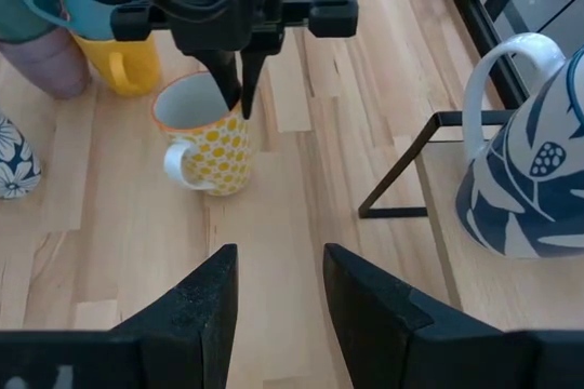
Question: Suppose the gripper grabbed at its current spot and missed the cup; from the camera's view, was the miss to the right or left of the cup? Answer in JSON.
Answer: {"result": "right"}

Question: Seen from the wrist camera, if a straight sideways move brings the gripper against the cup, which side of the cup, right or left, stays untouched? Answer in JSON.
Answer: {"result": "left"}

